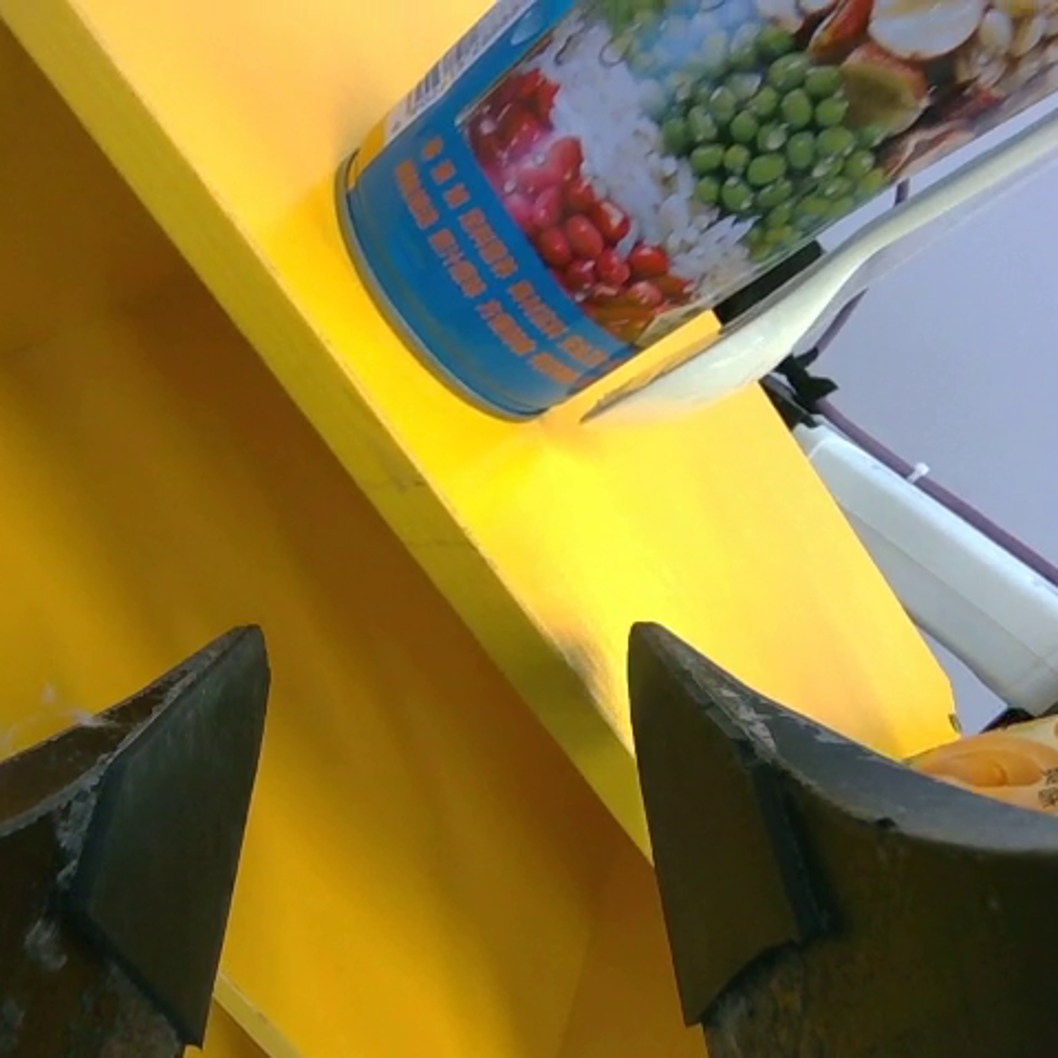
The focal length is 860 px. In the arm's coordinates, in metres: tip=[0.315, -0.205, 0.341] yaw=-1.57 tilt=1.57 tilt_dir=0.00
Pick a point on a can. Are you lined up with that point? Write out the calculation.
Can: pixel (602, 164)
Going straight down, the gripper lands at: (61, 846)
Gap right in the picture ≈ -0.027 m, ignoring height (the point only appears right of the landing spot because of the viewpoint)
Gap up in the picture ≈ 0.045 m
Picture right, in the arm's axes = (cos(yaw), sin(yaw)) = (cos(-1.57), sin(-1.57)) = (0.001, -1.000)
Picture up, in the arm's axes = (-sin(yaw), cos(yaw)) = (1.000, 0.001)
Move = gap right * picture right + gap up * picture up = -0.027 * (0.001, -1.000) + 0.045 * (1.000, 0.001) = (0.045, 0.027) m
Goal = tip + move = (0.315, -0.205) + (0.045, 0.027) = (0.360, -0.178) m
Length of the move = sqrt(0.045^2 + 0.027^2) = 0.052 m
Lined up (within 0.02 m)? 0.052 >= 0.02, so no
